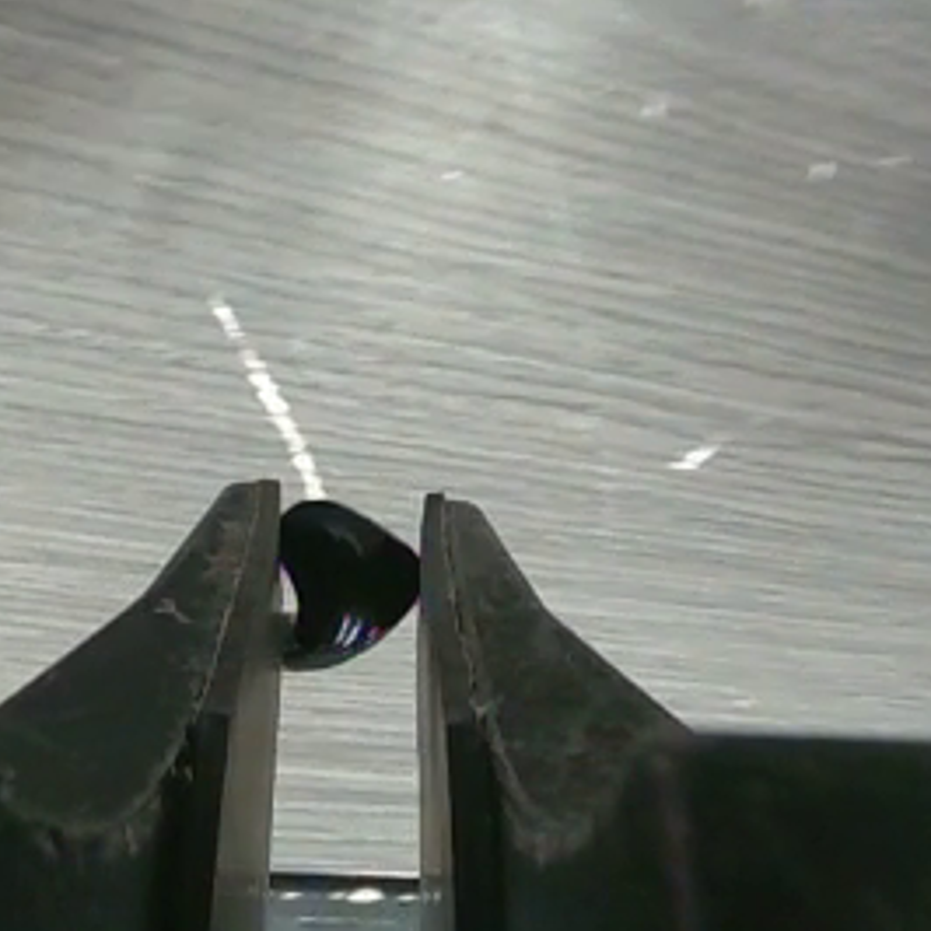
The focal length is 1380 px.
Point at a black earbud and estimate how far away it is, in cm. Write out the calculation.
Location: (351, 572)
Opposite edges: (350, 509), (350, 656)
Apparent size = 656 - 509 = 147 px
True size ≈ 1.6 cm
Depth = focal length × true size / apparent size = 1380 × 1.6 / 147 = 15.0 cm
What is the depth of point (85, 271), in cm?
20.1
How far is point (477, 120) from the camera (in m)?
0.204
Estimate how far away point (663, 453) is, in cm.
24.9
